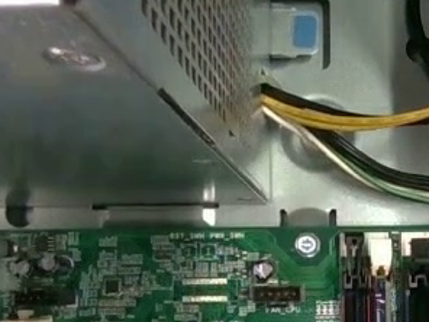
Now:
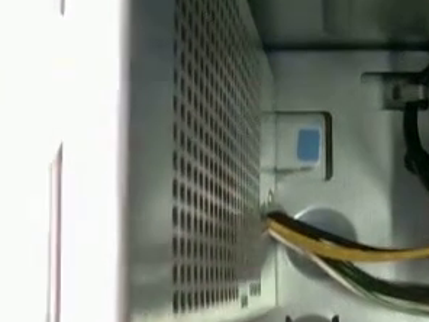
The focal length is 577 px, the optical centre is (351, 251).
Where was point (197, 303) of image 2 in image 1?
[175, 51]
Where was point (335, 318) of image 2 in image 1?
[332, 211]
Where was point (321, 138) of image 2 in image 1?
[318, 25]
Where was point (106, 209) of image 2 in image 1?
out of view
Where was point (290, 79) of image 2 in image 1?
out of view
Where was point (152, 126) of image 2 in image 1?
out of view
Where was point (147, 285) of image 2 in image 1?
out of view
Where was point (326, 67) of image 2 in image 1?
out of view
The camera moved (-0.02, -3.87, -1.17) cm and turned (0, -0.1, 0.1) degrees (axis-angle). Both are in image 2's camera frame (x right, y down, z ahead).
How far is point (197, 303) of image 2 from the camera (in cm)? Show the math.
Match in image 1: (175, 51)
Lens distortion: small
Without the rotation = (175, 51) rotated by (0, 0.1, -0.1) degrees = (176, 51)
Shift in y = 51 - 303 = -252 px
Pixels from centre = 51 - 251 = -200 px
Depth = (focal length * move down - pixels from centre * move ahead) / shift = (577 * (-3.87) - (-200) * (-1.17)) / (-252) = (-2232.99 - 234) / (-252) = -2466.99 / (-252) = 9.8 cm
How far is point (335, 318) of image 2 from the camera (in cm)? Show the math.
Match in image 1: (332, 211)
Lens distortion: small
Without the rotation = (332, 211) rotated by (0, 0.1, -0.1) degrees = (333, 211)
Shift in y = 211 - 318 = -107 px
Pixels from centre = 211 - 251 = -40 px
Depth = (focal length * move down - pixels from centre * move ahead) / shift = (577 * (-3.87) - (-40) * (-1.17)) / (-107) = (-2232.99 - 46.8) / (-107) = -2279.79 / (-107) = 21.3 cm
